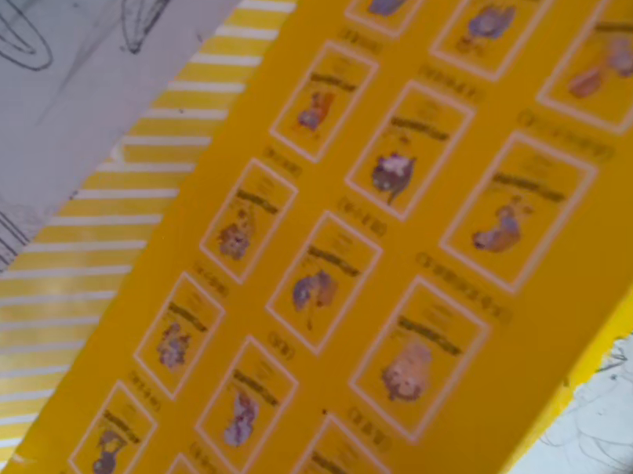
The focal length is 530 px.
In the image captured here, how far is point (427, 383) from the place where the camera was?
0.086 metres

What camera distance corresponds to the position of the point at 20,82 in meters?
0.134

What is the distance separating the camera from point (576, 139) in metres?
0.087

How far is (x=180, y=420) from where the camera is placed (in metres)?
0.113

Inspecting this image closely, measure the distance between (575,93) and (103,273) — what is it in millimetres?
113

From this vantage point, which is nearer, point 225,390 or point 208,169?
point 225,390

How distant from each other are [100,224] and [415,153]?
0.264 feet

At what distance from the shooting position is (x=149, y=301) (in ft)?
0.430

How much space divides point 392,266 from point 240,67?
0.067 meters

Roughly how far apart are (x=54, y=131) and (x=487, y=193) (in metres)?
0.103

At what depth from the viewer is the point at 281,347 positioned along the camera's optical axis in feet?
0.344

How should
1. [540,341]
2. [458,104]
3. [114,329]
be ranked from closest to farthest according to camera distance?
[540,341], [458,104], [114,329]

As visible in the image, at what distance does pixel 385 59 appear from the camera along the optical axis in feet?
0.380

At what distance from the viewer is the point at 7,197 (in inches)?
5.33

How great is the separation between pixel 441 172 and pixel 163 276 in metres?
0.071

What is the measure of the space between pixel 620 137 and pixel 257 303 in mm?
73

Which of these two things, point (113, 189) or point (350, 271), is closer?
point (350, 271)

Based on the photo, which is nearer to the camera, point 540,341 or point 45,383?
point 540,341

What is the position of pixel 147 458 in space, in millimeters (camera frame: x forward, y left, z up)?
(114, 37, -46)

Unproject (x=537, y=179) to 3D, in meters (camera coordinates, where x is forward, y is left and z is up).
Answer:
(0.088, -0.037, 0.009)

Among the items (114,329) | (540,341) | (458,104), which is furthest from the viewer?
(114,329)

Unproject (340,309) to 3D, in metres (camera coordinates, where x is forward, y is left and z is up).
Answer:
(0.101, -0.005, -0.013)

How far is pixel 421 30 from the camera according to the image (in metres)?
0.113
